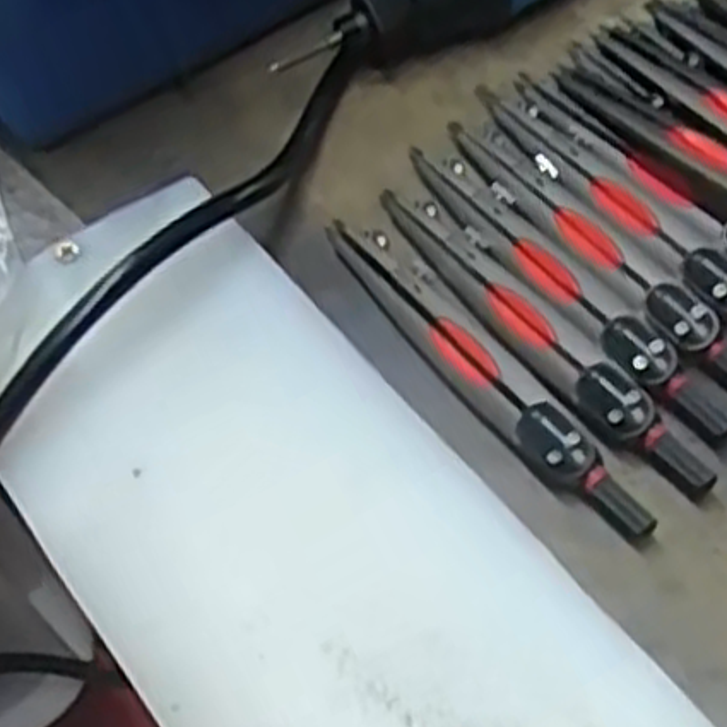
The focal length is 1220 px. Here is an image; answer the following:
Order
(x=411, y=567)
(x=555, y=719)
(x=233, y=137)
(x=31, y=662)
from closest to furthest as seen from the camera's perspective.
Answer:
(x=555, y=719) → (x=411, y=567) → (x=233, y=137) → (x=31, y=662)

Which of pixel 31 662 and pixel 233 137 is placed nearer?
pixel 233 137

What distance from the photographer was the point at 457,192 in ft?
1.17

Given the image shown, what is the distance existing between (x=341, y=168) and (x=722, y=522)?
0.16 metres

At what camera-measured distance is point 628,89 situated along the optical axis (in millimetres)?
364

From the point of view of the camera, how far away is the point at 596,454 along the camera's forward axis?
0.29 m

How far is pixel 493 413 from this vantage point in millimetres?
306

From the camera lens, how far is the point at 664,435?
0.979 feet

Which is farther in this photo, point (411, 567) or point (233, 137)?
point (233, 137)

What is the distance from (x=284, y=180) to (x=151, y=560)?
0.12 meters

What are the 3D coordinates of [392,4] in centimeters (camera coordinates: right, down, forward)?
(1.0, -11.1, 38.5)

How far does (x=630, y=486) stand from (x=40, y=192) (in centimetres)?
20.6

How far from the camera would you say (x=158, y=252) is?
332mm

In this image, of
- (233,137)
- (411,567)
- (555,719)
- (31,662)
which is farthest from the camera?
(31,662)

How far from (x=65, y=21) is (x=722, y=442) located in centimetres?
22.8

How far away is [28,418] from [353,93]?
5.81 inches

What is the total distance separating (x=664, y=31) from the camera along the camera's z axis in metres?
0.38

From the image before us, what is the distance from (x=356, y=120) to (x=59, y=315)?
0.12m

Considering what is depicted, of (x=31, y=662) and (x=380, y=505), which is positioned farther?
(x=31, y=662)

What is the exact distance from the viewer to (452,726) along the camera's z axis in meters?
0.26

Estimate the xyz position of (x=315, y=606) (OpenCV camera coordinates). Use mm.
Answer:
(-11, 57, 287)

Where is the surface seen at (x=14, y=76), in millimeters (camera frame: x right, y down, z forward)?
(-105, -87, 390)

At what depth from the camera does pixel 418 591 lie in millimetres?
284
